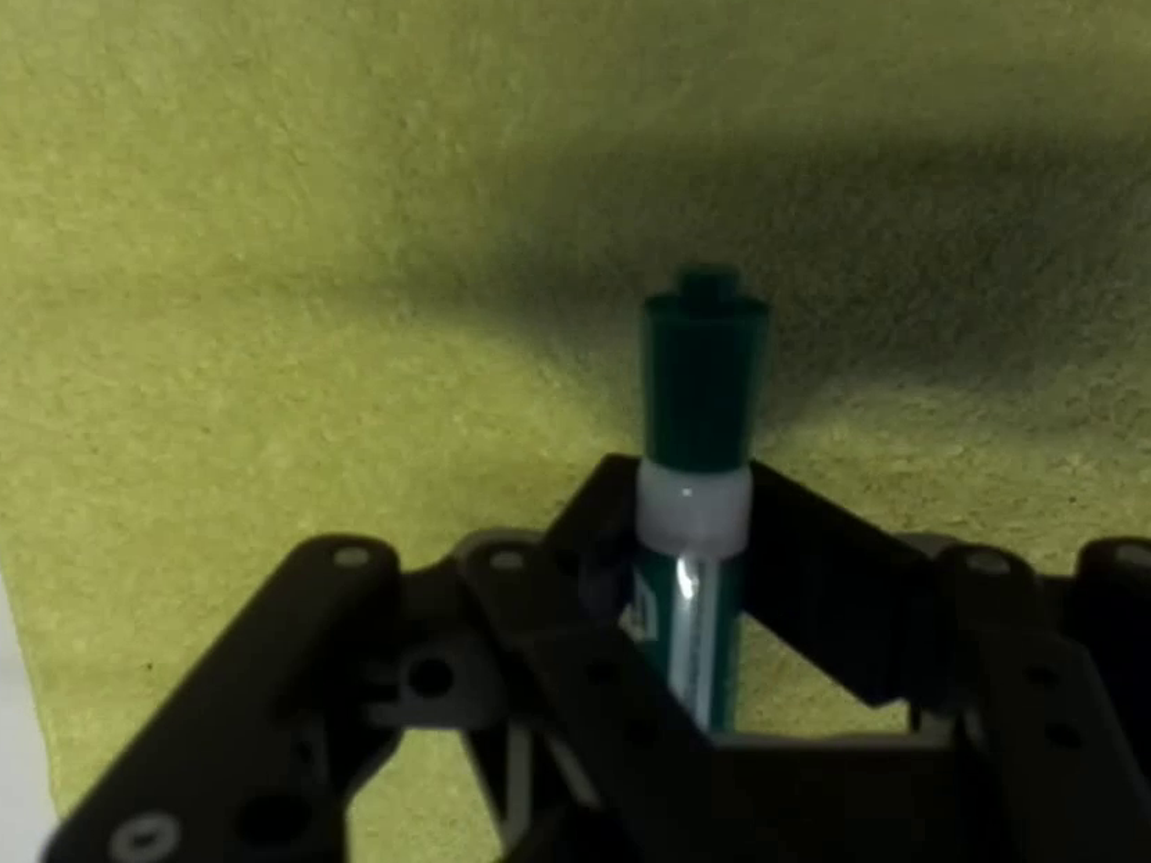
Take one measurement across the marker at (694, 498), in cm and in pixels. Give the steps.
Real size ≈ 1.6 cm
Opposite edges: (638, 493), (750, 503)
Apparent size = √((750 - 638)² + (503 - 493)²) = 112 px
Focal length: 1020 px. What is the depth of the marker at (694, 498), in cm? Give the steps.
Distance from the camera = focal length × real size / apparent size = 1020 × 1.6 / 112 = 14.6 cm
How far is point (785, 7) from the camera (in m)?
0.168
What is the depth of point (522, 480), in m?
0.203
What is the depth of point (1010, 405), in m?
0.184
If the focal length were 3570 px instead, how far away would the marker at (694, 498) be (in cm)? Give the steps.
Distance from the camera = focal length × real size / apparent size = 3570 × 1.6 / 112 = 51.0 cm
